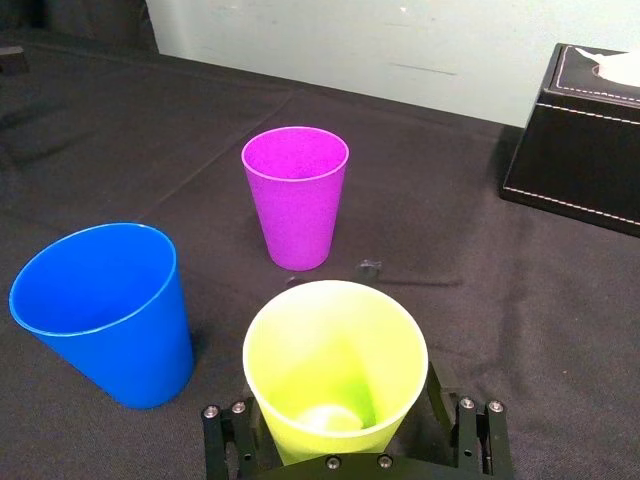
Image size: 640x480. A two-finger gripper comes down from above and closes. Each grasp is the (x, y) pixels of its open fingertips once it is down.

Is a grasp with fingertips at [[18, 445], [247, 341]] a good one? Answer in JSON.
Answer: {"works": false, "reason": "slips"}

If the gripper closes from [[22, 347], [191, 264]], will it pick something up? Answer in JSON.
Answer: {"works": true}

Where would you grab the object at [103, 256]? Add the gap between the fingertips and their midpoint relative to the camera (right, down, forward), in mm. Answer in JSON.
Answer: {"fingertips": [[19, 368], [205, 272]], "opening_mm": 86, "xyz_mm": [-94, 32, 182]}

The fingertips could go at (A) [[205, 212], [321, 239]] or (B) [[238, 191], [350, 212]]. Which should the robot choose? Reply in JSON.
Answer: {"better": "B", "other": "slips"}

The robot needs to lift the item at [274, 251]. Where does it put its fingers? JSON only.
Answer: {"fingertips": [[231, 194], [362, 189]]}

